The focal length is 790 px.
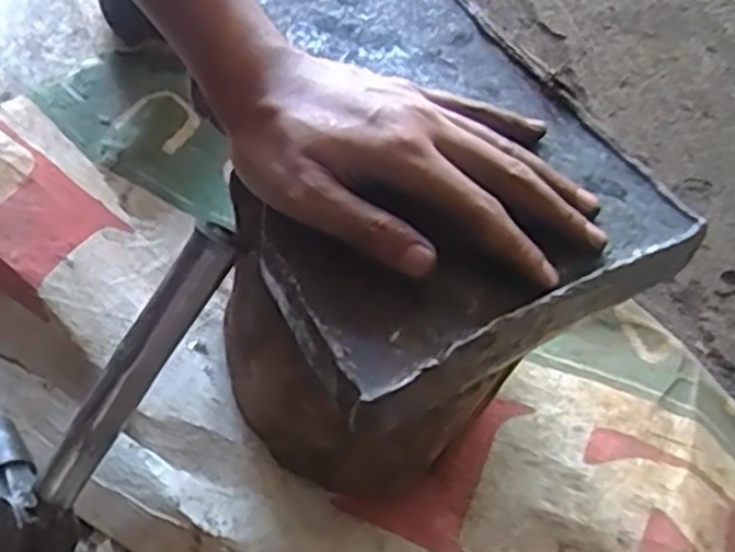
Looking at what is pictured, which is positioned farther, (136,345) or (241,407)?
(241,407)

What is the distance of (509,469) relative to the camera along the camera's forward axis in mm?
537

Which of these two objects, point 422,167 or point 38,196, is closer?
point 422,167

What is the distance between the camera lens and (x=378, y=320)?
0.332 meters

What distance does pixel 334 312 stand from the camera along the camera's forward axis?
331 millimetres

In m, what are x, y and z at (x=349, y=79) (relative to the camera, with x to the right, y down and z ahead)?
(-0.009, -0.089, 0.357)

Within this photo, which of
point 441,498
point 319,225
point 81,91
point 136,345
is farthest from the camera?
point 81,91

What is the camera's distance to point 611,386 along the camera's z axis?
56.6 cm

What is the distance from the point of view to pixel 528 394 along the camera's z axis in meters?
0.566

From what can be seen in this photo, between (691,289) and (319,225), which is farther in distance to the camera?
(691,289)

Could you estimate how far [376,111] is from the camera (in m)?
0.341

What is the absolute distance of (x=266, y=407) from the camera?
507mm

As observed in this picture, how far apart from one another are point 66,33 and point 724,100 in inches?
23.52

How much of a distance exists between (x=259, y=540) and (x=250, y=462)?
0.191 feet

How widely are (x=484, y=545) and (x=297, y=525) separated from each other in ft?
0.392

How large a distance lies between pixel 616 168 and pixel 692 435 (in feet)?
0.760

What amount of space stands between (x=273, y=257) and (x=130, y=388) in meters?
0.135

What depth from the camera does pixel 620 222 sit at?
376 mm

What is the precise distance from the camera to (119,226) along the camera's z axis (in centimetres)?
59.7

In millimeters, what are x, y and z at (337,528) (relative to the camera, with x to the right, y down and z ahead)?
(-20, 159, 502)

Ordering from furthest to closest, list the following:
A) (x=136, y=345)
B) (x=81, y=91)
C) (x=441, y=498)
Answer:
(x=81, y=91) → (x=441, y=498) → (x=136, y=345)

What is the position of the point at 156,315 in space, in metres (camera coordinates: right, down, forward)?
(-0.111, 0.021, 0.405)

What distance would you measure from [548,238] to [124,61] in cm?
48.9
